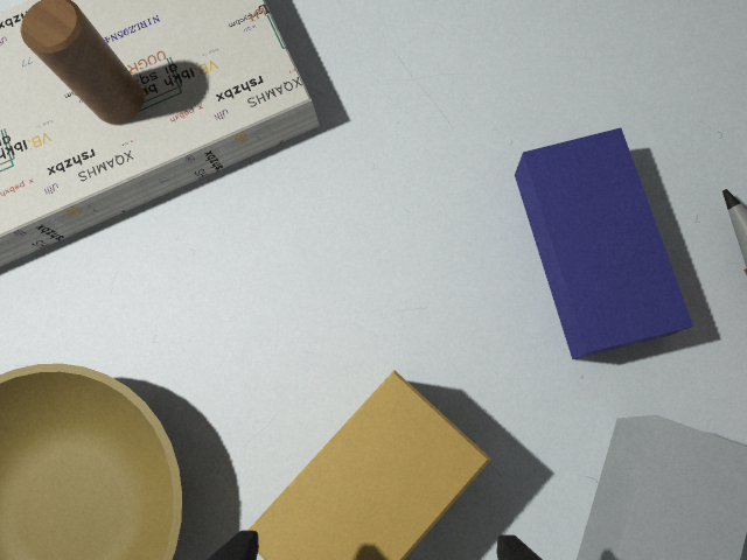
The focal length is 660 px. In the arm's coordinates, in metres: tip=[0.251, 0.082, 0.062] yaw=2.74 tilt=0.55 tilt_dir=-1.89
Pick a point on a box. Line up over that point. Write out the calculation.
Box: at (180, 128)
Where the gripper would land: (384, 523)
Error right in the picture ≈ -0.082 m
Error up in the picture ≈ 0.144 m
Picture right, in the arm's axes = (cos(yaw), sin(yaw)) = (cos(2.74), sin(2.74)) = (-0.920, 0.391)
Picture up, in the arm's axes = (-sin(yaw), cos(yaw)) = (-0.391, -0.920)
Move = error right × picture right + error up × picture up = -0.082 × (-0.920, 0.391) + 0.144 × (-0.391, -0.920) = (0.019, -0.165) m
Goal = tip + move = (0.251, 0.082) + (0.019, -0.165) = (0.270, -0.083) m
Distance to move = √(0.019² + (-0.165)²) = 0.166 m
Lined up already (within 0.02 m)? 0.166 ≥ 0.02, so no
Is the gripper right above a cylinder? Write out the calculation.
Cylinder: at (82, 60)
Where the gripper would land: (384, 523)
Error right in the picture ≈ -0.101 m
Error up in the picture ≈ 0.147 m
Picture right, in the arm's axes = (cos(yaw), sin(yaw)) = (cos(2.74), sin(2.74)) = (-0.920, 0.391)
Picture up, in the arm's axes = (-sin(yaw), cos(yaw)) = (-0.391, -0.920)
Move = error right × picture right + error up × picture up = -0.101 × (-0.920, 0.391) + 0.147 × (-0.391, -0.920) = (0.035, -0.175) m
Goal = tip + move = (0.251, 0.082) + (0.035, -0.175) = (0.286, -0.093) m
Distance to move = √(0.035² + (-0.175)²) = 0.178 m
Lined up (within 0.02 m)? 0.178 ≥ 0.02, so no
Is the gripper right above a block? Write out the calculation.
Block: at (374, 483)
Where the gripper would land: (384, 523)
Error right in the picture ≈ -0.003 m
Error up in the picture ≈ 0.012 m
Picture right, in the arm's axes = (cos(yaw), sin(yaw)) = (cos(2.74), sin(2.74)) = (-0.920, 0.391)
Picture up, in the arm's axes = (-sin(yaw), cos(yaw)) = (-0.391, -0.920)
Move = error right × picture right + error up × picture up = -0.003 × (-0.920, 0.391) + 0.012 × (-0.391, -0.920) = (-0.002, -0.012) m
Goal = tip + move = (0.251, 0.082) + (-0.002, -0.012) = (0.249, 0.070) m
Distance to move = √((-0.002)² + (-0.012)²) = 0.012 m
Lined up (within 0.02 m)? 0.012 < 0.02, so yes
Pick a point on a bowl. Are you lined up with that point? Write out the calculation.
Bowl: at (83, 469)
Where the gripper would land: (384, 523)
Error right in the picture ≈ -0.115 m
Error up in the picture ≈ 0.013 m
Picture right, in the arm's axes = (cos(yaw), sin(yaw)) = (cos(2.74), sin(2.74)) = (-0.920, 0.391)
Picture up, in the arm's axes = (-sin(yaw), cos(yaw)) = (-0.391, -0.920)
Move = error right × picture right + error up × picture up = -0.115 × (-0.920, 0.391) + 0.013 × (-0.391, -0.920) = (0.101, -0.057) m
Goal = tip + move = (0.251, 0.082) + (0.101, -0.057) = (0.352, 0.025) m
Distance to move = √(0.101² + (-0.057)²) = 0.116 m
Lined up (within 0.02 m)? 0.116 ≥ 0.02, so no
